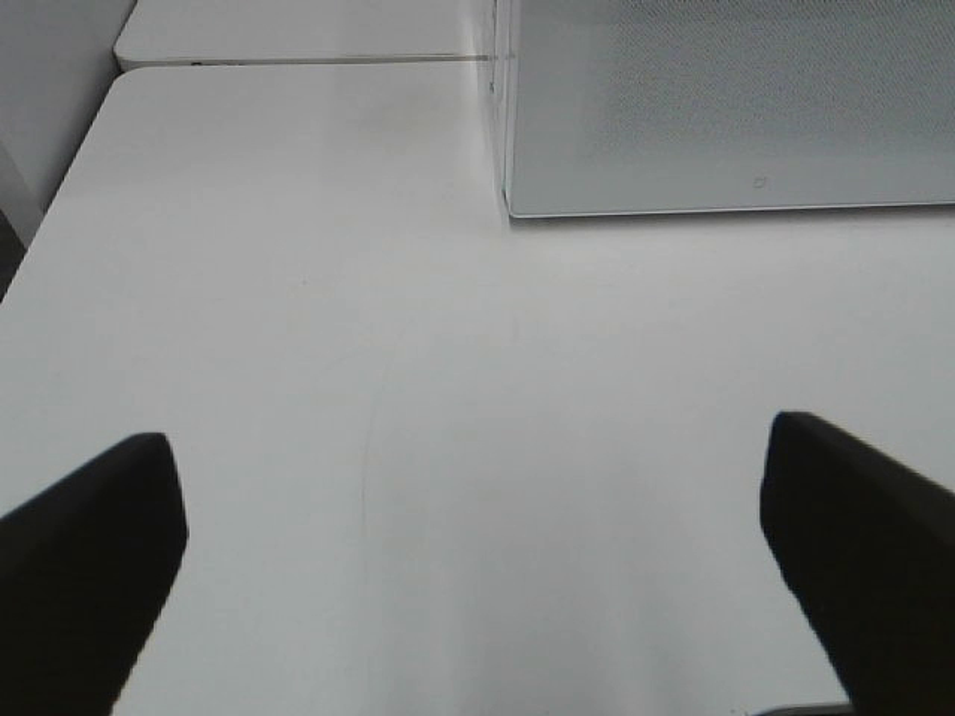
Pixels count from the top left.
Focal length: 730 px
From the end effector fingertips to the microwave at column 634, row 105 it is 39 cm.
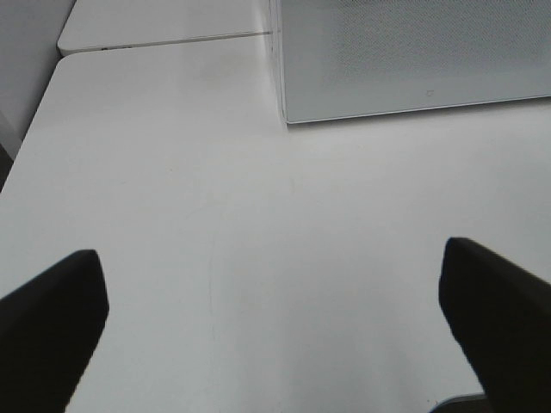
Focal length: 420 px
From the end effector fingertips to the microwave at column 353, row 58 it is 39 cm.
